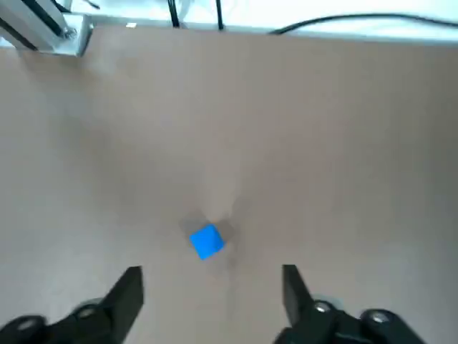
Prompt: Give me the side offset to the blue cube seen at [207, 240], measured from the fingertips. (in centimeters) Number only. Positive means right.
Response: -1.0

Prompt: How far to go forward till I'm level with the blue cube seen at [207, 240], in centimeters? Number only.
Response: 6.5

